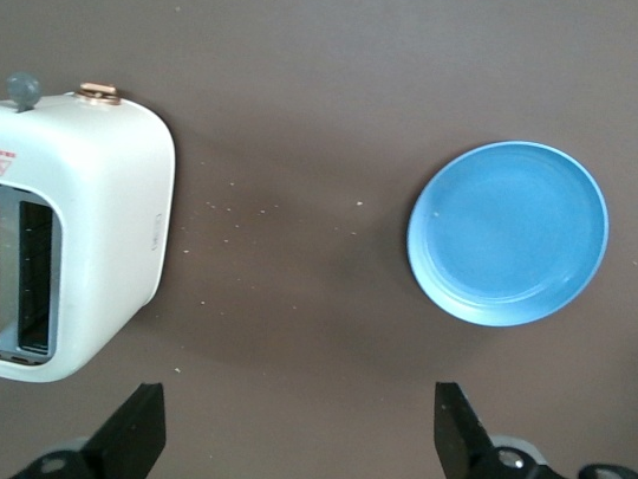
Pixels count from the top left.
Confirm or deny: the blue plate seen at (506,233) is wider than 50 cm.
nope
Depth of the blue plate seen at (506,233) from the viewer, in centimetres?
It's about 48.0 cm away.
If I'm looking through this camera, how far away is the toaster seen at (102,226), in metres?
0.345 m, roughly.
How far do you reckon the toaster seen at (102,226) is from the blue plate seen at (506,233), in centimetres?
That's roughly 38.2 cm.
